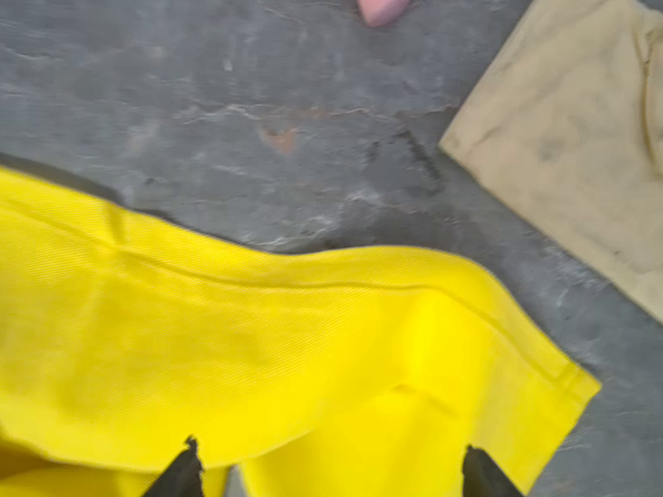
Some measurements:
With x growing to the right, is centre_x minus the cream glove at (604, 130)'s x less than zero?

Yes.

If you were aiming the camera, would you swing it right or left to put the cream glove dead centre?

Right.

